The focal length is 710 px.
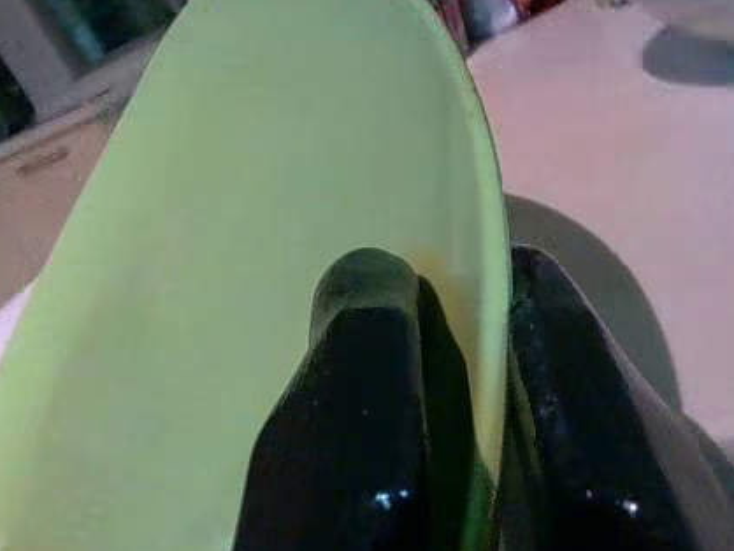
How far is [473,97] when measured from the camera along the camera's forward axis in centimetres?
9.4

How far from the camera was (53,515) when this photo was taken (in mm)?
224

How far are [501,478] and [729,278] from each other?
133 millimetres

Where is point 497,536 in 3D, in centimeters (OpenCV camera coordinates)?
(1.2, 2.4, 6.6)

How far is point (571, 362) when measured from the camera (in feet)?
0.218

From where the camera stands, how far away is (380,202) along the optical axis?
13.1 cm

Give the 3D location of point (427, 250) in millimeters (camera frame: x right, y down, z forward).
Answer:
(10, -4, 112)

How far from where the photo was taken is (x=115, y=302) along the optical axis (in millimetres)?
243

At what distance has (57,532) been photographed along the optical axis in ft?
0.718

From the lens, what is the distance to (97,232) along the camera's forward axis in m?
0.256

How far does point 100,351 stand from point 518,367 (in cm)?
20.0

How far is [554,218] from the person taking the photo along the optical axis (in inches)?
9.22

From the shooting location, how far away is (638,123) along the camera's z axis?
0.269 meters

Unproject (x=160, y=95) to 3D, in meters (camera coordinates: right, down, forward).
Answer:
(-0.070, -0.061, 0.238)

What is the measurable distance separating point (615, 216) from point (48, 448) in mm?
200

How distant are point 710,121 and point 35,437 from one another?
0.850ft

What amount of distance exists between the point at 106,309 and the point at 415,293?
19.1 cm
